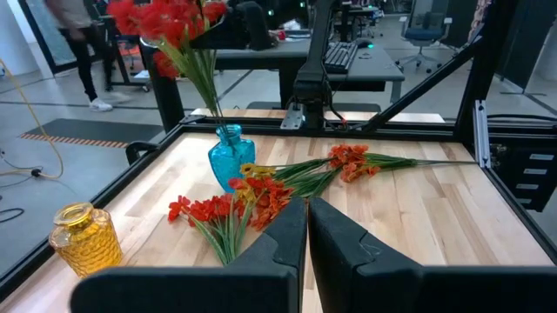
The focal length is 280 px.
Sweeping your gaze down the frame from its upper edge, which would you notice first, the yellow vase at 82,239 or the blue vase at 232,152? the blue vase
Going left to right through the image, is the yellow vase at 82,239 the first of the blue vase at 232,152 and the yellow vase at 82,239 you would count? yes
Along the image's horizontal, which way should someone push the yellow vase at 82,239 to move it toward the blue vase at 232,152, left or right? right
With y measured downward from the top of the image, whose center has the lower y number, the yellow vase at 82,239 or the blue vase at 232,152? the blue vase
